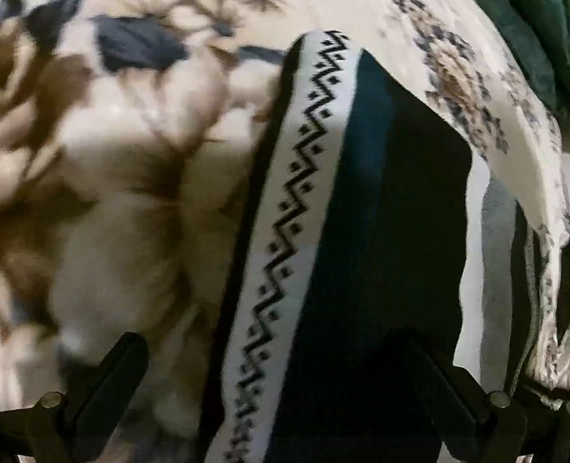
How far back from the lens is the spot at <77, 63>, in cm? 9.7 centimeters
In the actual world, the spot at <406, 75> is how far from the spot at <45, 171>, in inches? 9.8 inches
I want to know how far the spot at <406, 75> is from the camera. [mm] 213 millimeters
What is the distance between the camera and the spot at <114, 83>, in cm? 10.6 centimeters
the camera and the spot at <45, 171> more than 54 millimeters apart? yep
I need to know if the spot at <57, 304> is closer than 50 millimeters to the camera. nope
